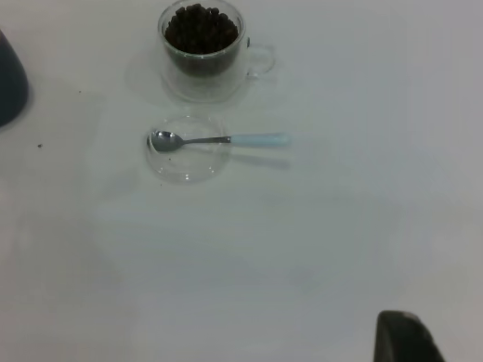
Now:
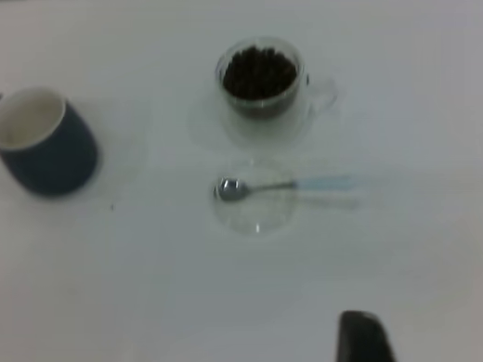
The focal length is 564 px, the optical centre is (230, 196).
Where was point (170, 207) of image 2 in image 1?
[101, 152]
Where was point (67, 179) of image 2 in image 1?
out of view
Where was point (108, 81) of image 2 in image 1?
[46, 24]
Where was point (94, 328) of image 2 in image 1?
[10, 262]
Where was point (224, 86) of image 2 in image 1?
[165, 38]
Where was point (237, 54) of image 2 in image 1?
[181, 10]
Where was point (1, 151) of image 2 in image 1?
out of view
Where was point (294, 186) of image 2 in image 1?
[229, 140]
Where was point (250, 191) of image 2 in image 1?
[184, 143]
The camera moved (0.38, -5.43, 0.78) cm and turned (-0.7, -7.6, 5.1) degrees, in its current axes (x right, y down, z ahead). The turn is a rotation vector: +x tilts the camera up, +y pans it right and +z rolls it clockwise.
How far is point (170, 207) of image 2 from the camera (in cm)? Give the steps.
In image 1: (101, 152)
Lens distortion: small
With the camera's turn undone = (101, 152) rotated by (0.7, 7.6, -5.1) degrees = (174, 154)
Shift in y = 154 − 207 = -53 px
Pixels from centre = 154 − 196 = -42 px
Depth = (focal length × move down − pixels from centre × move ahead) / shift = (564 × (-5.43) − (-42) × 0.78) / (-53) = (-3062.52 − (-32.76)) / (-53) = -3029.76 / (-53) = 57.2 cm
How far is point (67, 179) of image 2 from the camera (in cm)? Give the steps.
In image 1: out of view, so can't triangulate
Depth by eye ≈ 58.3 cm
